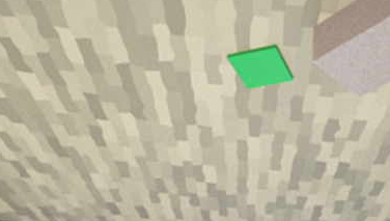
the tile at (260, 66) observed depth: 50.3cm
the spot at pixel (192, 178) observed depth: 74.2cm
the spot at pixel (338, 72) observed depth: 43.3cm
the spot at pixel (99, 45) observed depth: 52.5cm
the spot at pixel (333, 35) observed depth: 42.1cm
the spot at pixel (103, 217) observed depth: 91.0cm
